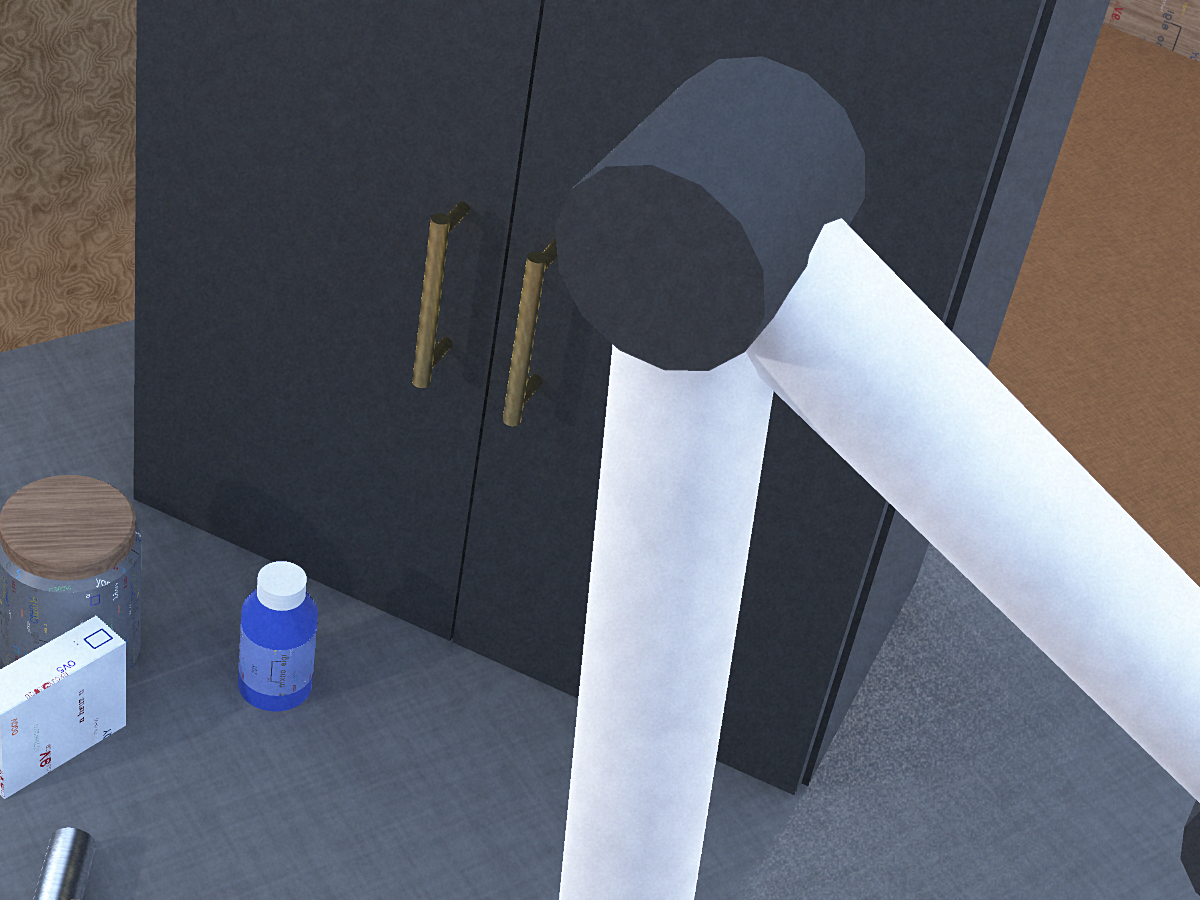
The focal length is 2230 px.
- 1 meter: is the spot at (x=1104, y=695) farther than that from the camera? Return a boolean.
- False
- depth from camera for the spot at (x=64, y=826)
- 1.33 meters
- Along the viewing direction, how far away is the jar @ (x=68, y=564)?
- 1.33 meters
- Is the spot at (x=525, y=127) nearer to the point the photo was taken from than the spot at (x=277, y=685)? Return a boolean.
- True
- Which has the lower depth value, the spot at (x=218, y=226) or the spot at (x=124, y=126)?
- The spot at (x=218, y=226)
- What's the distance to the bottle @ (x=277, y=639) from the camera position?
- 1.38 meters
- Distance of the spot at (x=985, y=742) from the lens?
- 1.49 meters
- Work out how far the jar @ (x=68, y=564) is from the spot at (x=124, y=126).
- 0.49 meters
